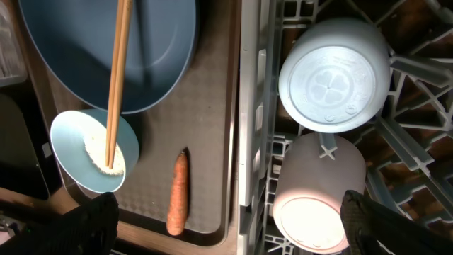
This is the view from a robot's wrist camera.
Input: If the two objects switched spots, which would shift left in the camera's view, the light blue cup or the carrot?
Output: The carrot
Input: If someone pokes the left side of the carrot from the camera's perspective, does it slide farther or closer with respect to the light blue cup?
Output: Farther
